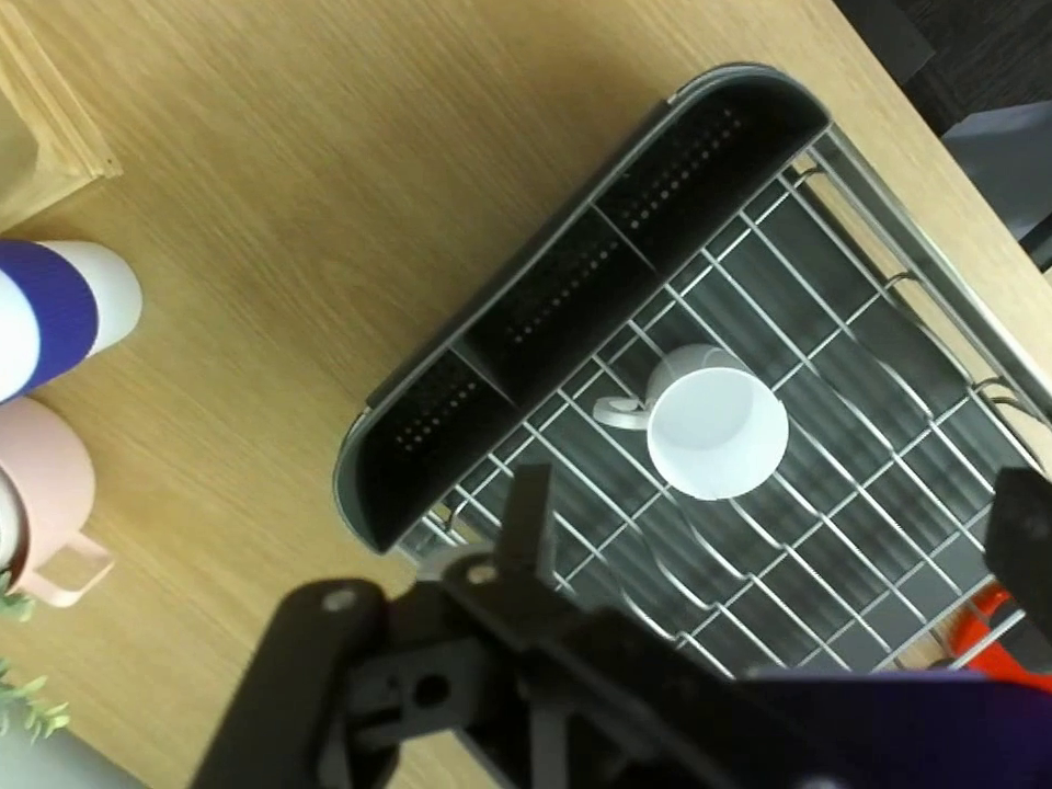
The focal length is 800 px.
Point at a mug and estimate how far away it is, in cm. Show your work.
Pixel: (716, 433)
Endpoints: (662, 477), (754, 376)
Apparent size = sqrt((754 - 662)^2 + (477 - 376)^2) = 137 px
Real size ≈ 7.3 cm
Depth = focal length * real size / apparent size = 800 * 7.3 / 137 = 42.6 cm
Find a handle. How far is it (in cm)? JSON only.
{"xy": [612, 412], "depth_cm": 43.2}
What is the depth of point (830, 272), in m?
0.494
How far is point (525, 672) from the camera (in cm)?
9.8
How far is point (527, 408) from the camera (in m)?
0.399
